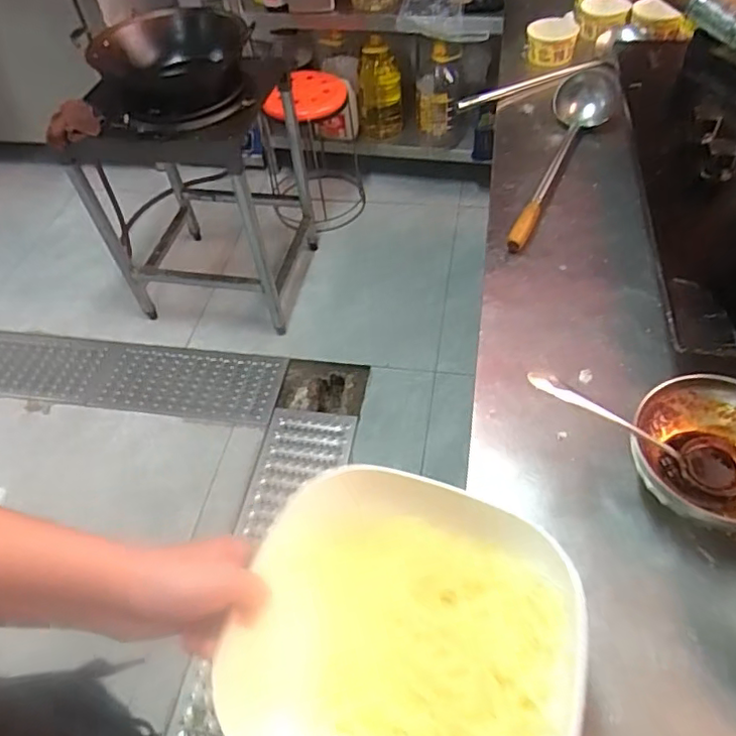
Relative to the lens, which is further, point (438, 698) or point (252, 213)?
point (252, 213)

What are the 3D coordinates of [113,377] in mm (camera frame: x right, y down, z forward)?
(-816, 31, 1928)

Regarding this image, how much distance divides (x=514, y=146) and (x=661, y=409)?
66.5 cm

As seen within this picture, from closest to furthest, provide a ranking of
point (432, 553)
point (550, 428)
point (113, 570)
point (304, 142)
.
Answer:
point (113, 570), point (432, 553), point (550, 428), point (304, 142)

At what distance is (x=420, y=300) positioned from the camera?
2032mm

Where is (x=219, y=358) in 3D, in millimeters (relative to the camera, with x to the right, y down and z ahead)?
(-482, -31, 1950)

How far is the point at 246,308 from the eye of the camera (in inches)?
81.12

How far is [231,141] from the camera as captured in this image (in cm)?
141.6

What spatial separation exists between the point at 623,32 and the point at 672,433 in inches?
37.22

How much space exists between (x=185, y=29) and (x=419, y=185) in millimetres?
1088

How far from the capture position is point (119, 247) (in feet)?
6.597

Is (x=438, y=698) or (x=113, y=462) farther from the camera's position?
(x=113, y=462)

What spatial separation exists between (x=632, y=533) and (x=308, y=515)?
35.9 cm

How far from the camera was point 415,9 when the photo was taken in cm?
195.5

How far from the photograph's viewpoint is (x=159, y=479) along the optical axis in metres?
1.692

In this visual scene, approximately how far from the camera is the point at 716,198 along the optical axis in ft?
2.750

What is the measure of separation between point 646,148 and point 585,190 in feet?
0.429

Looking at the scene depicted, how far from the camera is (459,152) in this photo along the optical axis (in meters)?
2.290

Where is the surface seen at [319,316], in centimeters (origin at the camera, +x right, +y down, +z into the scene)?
(-16.4, -17.4, 201.7)

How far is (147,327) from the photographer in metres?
2.060

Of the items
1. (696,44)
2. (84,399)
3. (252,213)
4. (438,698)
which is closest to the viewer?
(438,698)

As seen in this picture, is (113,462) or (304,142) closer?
(113,462)

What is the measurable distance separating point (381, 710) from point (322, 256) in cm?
184.4
